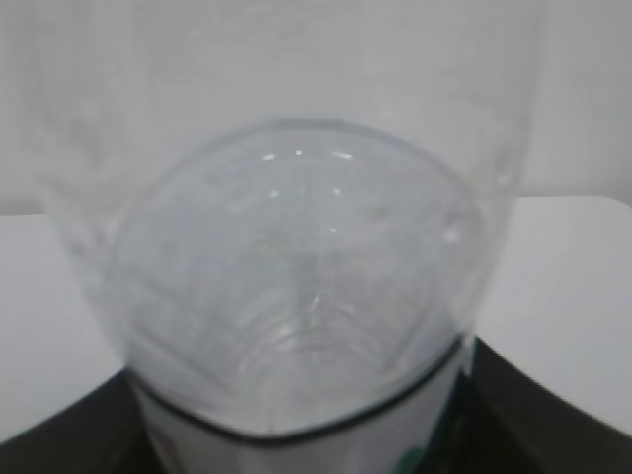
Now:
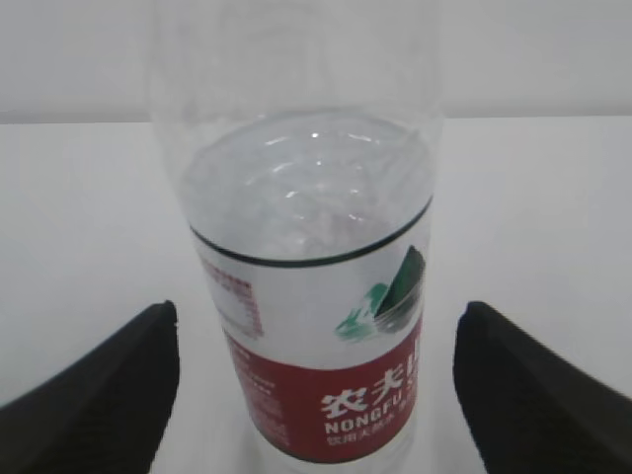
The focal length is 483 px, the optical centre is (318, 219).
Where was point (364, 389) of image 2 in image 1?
out of view
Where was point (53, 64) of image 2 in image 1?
out of view
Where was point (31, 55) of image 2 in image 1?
out of view
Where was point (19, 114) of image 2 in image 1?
out of view
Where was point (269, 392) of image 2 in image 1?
out of view
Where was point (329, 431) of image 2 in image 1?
out of view
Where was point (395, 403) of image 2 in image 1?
out of view
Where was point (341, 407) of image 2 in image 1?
out of view
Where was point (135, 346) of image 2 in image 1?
on the gripper
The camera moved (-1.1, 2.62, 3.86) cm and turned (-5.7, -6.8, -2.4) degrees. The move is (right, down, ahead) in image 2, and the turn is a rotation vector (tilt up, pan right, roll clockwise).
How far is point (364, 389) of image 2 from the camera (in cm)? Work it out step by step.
Same point in image 1: out of view, so can't triangulate
Depth ≈ 13.2 cm
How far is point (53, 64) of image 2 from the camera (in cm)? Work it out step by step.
Same point in image 1: out of view, so can't triangulate
Depth ≈ 40.1 cm
